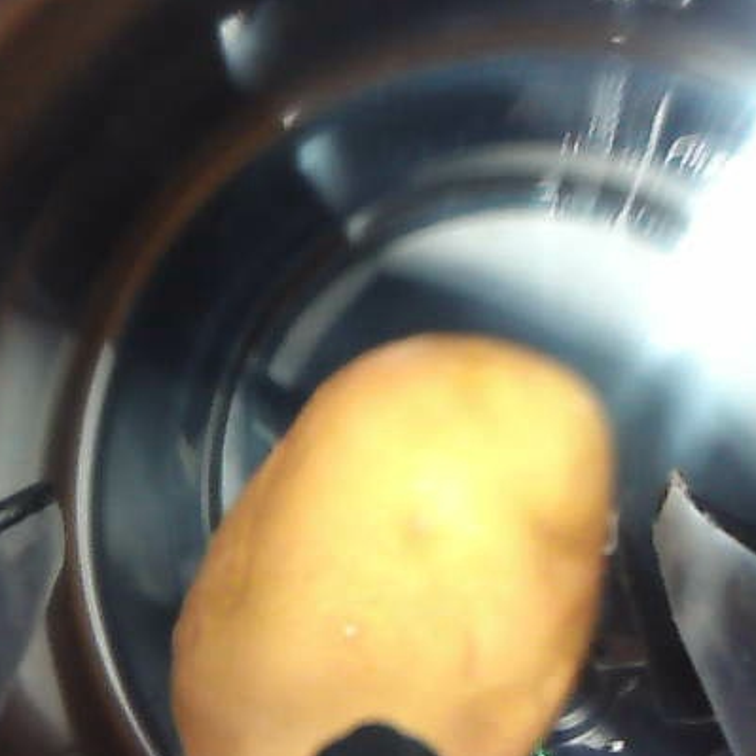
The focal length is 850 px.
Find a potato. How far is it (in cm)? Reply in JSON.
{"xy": [404, 571], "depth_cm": 11.5}
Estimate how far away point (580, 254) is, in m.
0.199
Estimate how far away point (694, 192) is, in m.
0.181
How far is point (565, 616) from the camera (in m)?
0.116
